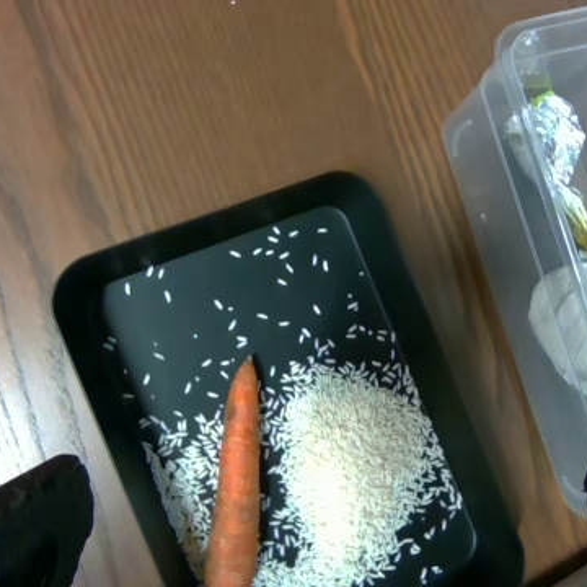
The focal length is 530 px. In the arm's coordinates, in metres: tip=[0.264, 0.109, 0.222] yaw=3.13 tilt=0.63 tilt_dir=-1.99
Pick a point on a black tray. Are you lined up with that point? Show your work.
Black tray: at (330, 204)
Where the gripper would land, going straight down: (227, 396)
Gap right in the image ≈ 0.061 m
Gap up in the image ≈ 0.119 m
Image right, in the arm's axes = (cos(yaw), sin(yaw)) = (cos(3.13), sin(3.13)) = (-1.000, 0.012)
Image up, in the arm's axes = (-sin(yaw), cos(yaw)) = (-0.012, -1.000)
Move = gap right * image right + gap up * image up = 0.061 * (-1.000, 0.012) + 0.119 * (-0.012, -1.000) = (-0.062, -0.118) m
New position = tip + move = (0.264, 0.109) + (-0.062, -0.118) = (0.202, -0.009) m
Distance to move = sqrt((-0.062)^2 + (-0.118)^2) = 0.133 m
Lined up (within 0.02 m)? 0.133 >= 0.02, so no
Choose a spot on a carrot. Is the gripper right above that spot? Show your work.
Carrot: at (237, 514)
Where the gripper would land, going straight down: (227, 396)
Gap right in the image ≈ 0.006 m
Gap up in the image ≈ -0.063 m
Image right, in the arm's axes = (cos(yaw), sin(yaw)) = (cos(3.13), sin(3.13)) = (-1.000, 0.012)
Image up, in the arm's axes = (-sin(yaw), cos(yaw)) = (-0.012, -1.000)
Move = gap right * image right + gap up * image up = 0.006 * (-1.000, 0.012) + (-0.063) * (-0.012, -1.000) = (-0.005, 0.063) m
New position = tip + move = (0.264, 0.109) + (-0.005, 0.063) = (0.259, 0.172) m
Distance to move = sqrt((-0.005)^2 + 0.063^2) = 0.063 m
Lined up (within 0.02 m)? 0.063 >= 0.02, so no
